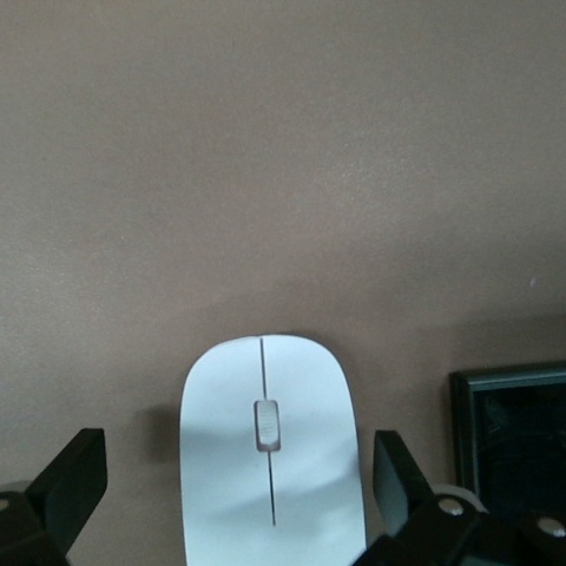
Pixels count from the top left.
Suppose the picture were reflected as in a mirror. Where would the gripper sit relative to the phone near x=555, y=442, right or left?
right
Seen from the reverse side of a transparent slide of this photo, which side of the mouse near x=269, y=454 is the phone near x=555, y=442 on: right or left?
left
